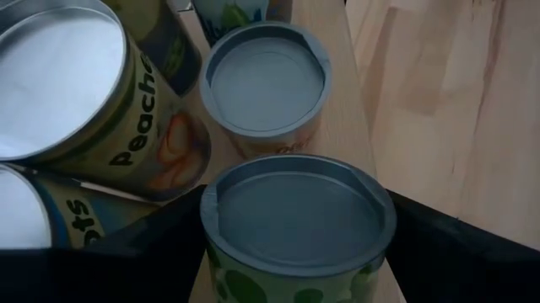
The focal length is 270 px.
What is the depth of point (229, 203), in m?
0.096
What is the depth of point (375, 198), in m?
0.095
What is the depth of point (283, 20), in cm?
16.1
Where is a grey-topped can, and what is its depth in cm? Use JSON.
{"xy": [295, 219], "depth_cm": 9.5}
